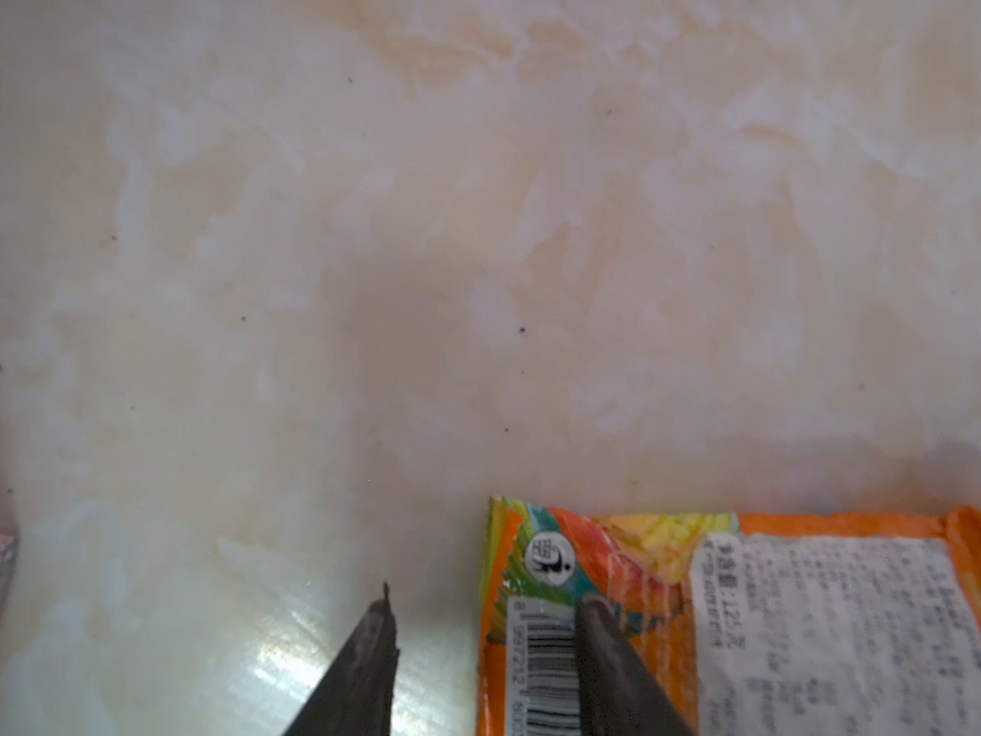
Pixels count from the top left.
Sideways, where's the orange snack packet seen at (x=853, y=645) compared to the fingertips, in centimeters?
7.5 to the right
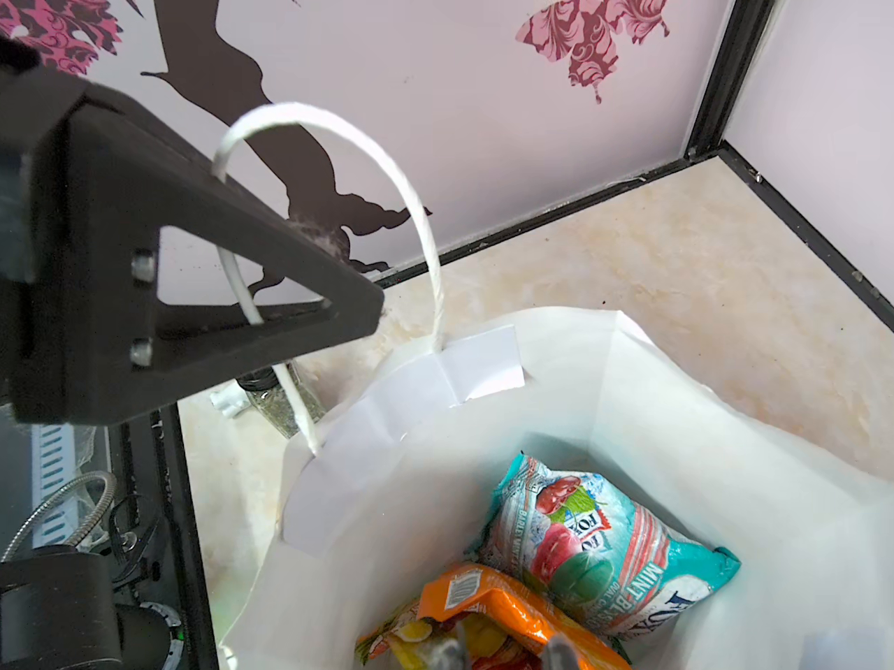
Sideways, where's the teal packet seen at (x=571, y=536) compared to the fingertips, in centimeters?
4.6 to the right
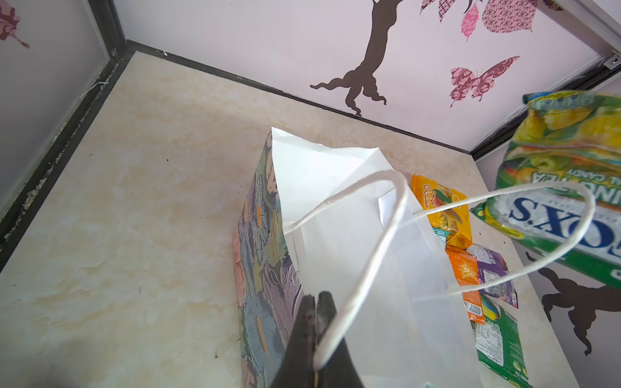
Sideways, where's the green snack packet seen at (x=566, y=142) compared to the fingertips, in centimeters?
22.5 to the right
